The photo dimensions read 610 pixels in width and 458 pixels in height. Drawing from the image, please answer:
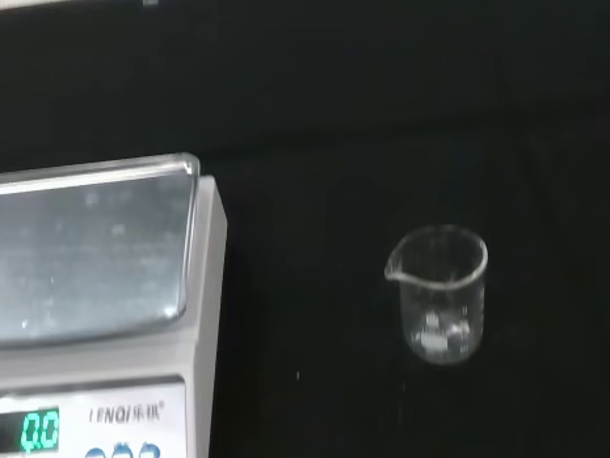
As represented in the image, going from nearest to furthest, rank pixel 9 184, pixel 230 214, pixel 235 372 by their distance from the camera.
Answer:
pixel 235 372 < pixel 9 184 < pixel 230 214

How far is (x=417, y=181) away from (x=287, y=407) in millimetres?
227

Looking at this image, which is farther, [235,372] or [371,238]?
[371,238]

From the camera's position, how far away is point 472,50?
767mm

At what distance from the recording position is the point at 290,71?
78.1cm

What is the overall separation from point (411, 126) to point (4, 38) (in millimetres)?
499

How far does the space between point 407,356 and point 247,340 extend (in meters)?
0.108

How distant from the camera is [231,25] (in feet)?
2.823

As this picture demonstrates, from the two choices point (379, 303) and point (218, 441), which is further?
point (379, 303)

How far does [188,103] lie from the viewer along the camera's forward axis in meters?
0.764

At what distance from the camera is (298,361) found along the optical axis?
1.742 ft

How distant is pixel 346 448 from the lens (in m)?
0.483

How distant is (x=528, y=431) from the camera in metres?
0.479

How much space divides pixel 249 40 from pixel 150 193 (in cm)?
32.8

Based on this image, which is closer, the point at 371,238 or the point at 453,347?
the point at 453,347

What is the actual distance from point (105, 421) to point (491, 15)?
22.09 inches

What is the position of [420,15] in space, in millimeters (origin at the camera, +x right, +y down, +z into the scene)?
(118, -220, 826)

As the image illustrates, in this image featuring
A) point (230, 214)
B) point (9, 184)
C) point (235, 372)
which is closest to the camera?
point (235, 372)

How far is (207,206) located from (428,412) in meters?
0.203

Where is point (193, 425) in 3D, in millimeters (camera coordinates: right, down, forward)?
(-64, 113, 462)

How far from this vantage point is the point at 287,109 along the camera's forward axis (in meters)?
0.735

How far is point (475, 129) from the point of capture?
2.240 feet

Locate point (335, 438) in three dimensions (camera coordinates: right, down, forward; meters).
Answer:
(0.018, 0.126, 0.488)
